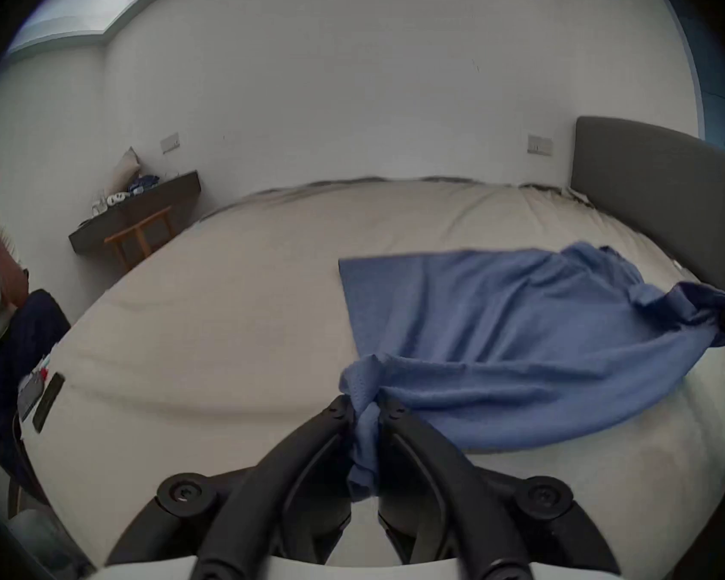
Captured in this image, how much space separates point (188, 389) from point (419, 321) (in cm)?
29.4

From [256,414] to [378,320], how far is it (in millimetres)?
180

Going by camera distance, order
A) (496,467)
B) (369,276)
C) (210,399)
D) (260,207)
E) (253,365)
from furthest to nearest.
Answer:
1. (260,207)
2. (369,276)
3. (253,365)
4. (210,399)
5. (496,467)

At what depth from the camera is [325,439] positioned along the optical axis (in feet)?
0.245

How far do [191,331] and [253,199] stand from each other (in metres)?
1.014

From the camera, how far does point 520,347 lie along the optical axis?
0.210m

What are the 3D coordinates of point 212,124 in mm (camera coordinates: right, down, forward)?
(-873, -964, 1026)

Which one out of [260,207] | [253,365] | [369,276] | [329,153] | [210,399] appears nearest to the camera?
[210,399]

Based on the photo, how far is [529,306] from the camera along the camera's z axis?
0.270 m

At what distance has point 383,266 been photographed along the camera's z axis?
41.6 centimetres

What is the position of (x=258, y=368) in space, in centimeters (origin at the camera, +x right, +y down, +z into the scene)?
(-11.9, 8.9, 25.5)

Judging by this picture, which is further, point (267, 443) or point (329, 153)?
point (329, 153)

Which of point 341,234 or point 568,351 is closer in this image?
point 568,351

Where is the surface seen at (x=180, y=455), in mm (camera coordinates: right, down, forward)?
(-181, 162, 159)

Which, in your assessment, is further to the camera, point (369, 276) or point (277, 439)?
point (369, 276)

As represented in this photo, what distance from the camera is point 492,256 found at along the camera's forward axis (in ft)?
1.350

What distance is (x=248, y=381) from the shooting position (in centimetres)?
24.0

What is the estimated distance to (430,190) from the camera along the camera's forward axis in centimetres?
93.2

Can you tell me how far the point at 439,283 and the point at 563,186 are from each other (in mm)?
1449

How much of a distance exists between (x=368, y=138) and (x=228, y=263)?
97.2 cm

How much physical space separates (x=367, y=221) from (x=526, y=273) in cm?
41.8

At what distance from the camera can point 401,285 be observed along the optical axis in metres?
0.352

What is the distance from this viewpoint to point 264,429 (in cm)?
19.2
